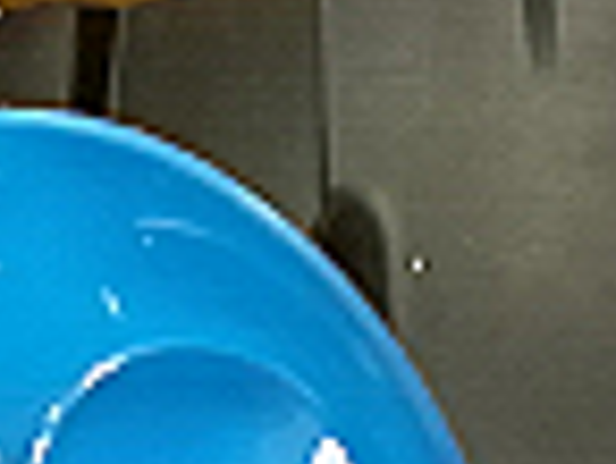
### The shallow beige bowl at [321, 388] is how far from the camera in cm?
not in view

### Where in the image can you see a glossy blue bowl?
[63, 434]

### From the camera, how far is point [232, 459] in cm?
17.5

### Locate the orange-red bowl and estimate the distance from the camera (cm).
not in this picture

